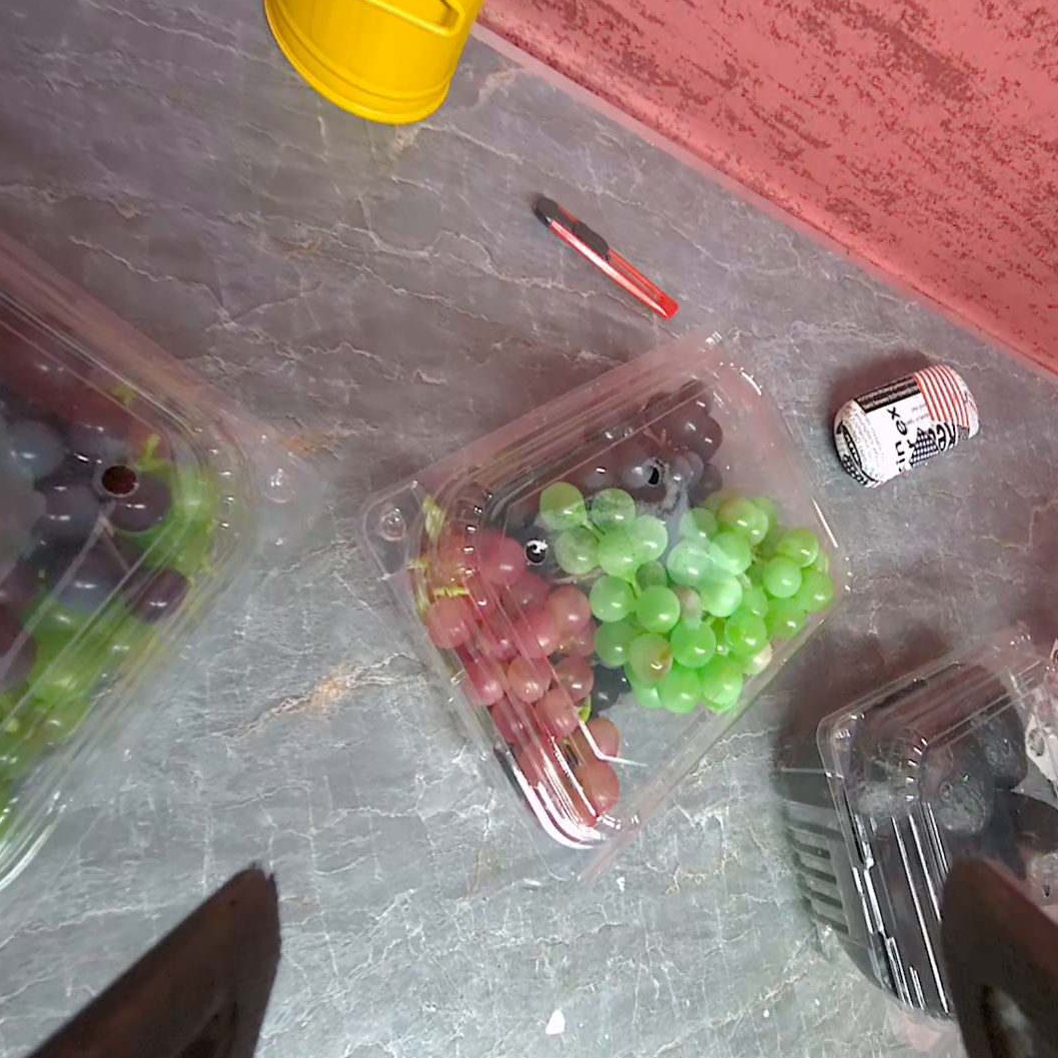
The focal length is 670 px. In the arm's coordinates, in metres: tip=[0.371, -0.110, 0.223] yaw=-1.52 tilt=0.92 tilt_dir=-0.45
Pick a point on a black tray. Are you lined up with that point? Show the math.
Black tray: at (965, 805)
Going straight down, the gripper lands at: (323, 797)
Gap right in the image ≈ 0.310 m
Gap up in the image ≈ -0.012 m
Image right, in the arm's axes = (cos(yaw), sin(yaw)) = (cos(-1.52), sin(-1.52)) = (0.051, -0.999)
Image up, in the arm's axes = (-sin(yaw), cos(yaw)) = (0.999, 0.051)
Move = gap right · image right + gap up · image up = 0.310 · (0.051, -0.999) + (-0.012) · (0.999, 0.051) = (0.004, -0.310) m
New position = tip + move = (0.371, -0.110) + (0.004, -0.310) = (0.375, -0.420) m
Length of the move = √(0.004² + (-0.310)²) = 0.310 m
Lined up (within 0.02 m)? 0.310 ≥ 0.02, so no
